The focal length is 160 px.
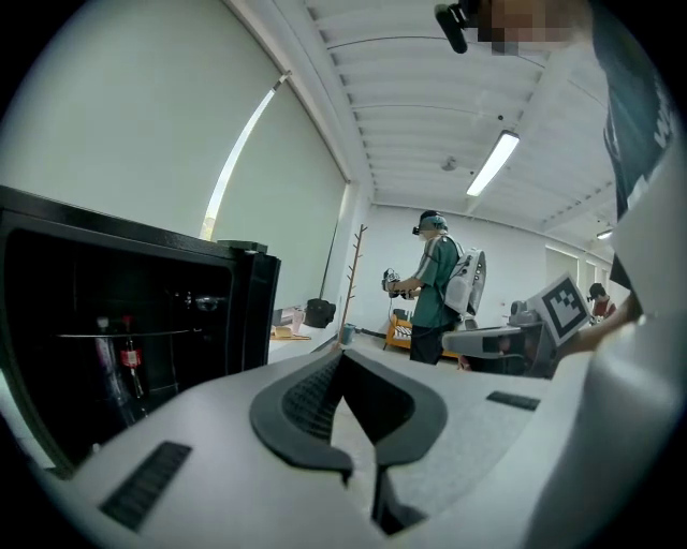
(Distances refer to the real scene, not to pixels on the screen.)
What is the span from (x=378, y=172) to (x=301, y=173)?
1.713m

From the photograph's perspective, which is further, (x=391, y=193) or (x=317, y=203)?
(x=391, y=193)

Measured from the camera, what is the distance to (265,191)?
41.54 inches

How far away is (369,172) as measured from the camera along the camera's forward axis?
8.317 ft

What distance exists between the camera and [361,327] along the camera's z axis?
10.542 ft

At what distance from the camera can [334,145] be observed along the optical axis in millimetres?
1668

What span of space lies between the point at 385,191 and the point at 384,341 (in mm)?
3011

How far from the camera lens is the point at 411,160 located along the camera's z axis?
6.674 feet

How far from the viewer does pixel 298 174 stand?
1.352 meters

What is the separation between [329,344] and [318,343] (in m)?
0.461

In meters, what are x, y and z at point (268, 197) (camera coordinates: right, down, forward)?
(-0.555, -0.557, 1.101)

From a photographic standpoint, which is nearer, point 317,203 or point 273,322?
point 273,322

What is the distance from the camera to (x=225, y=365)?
0.236m

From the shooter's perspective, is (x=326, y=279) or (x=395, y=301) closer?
(x=326, y=279)

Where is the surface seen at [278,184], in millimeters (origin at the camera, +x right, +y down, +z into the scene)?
(-511, -694, 1158)

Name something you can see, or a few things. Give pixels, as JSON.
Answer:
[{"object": "red-labelled bottle", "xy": [130, 359]}]

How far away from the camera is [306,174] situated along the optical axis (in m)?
1.460

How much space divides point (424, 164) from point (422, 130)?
660 millimetres
